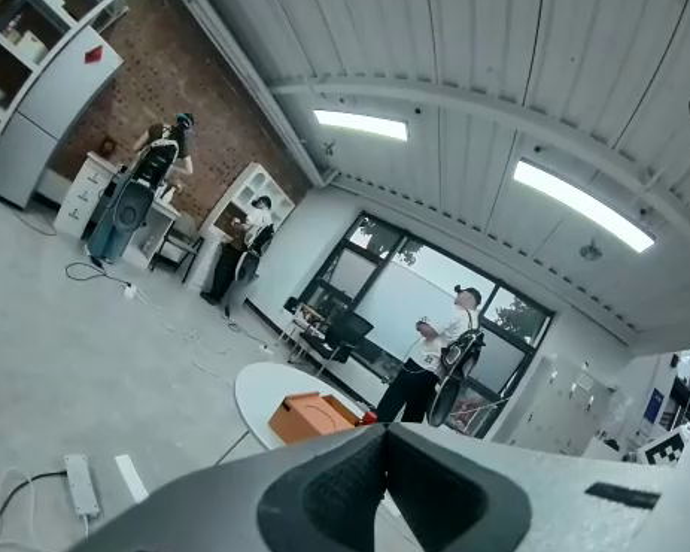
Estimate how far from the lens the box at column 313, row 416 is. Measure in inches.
16.3 in
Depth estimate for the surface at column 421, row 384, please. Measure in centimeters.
161.3 cm
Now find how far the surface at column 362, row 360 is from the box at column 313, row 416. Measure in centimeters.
300.5 cm
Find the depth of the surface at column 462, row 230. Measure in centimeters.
305.9 cm
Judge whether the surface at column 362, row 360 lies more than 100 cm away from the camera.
yep
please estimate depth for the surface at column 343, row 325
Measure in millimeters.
2825 mm
